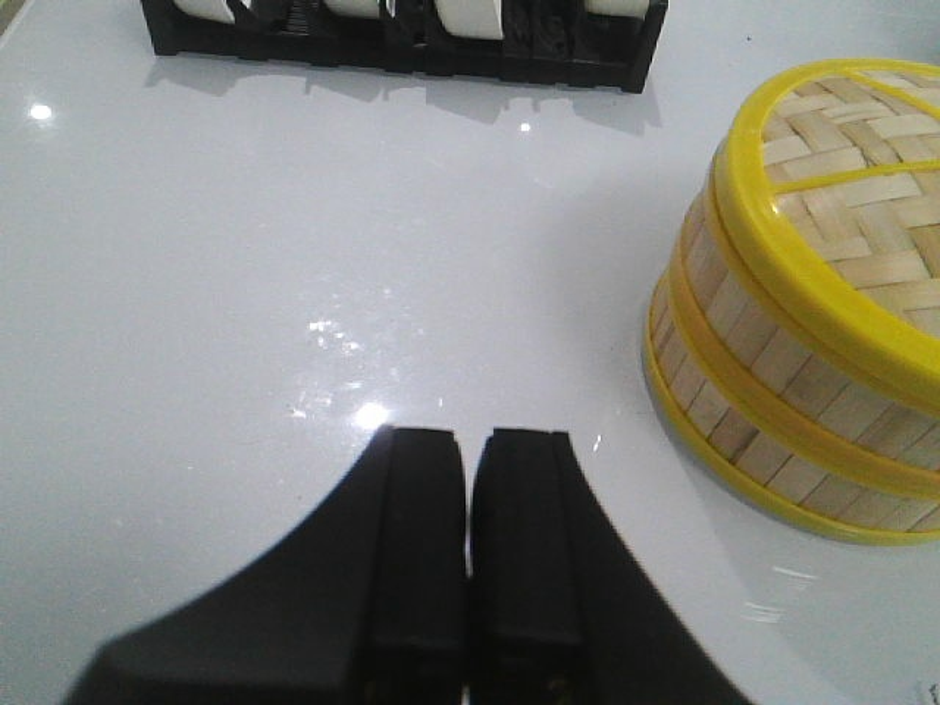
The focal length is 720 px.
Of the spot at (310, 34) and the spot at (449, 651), the spot at (449, 651) is higher.
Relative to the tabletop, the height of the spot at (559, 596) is 27.1 cm.
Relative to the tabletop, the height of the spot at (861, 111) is 15.9 cm.
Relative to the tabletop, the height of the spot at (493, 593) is 27.1 cm.
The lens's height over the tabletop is 35.0 cm.
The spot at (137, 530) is 0.0 cm above the tabletop.
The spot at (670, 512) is 0.0 cm above the tabletop.
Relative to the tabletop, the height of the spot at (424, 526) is 26.3 cm.
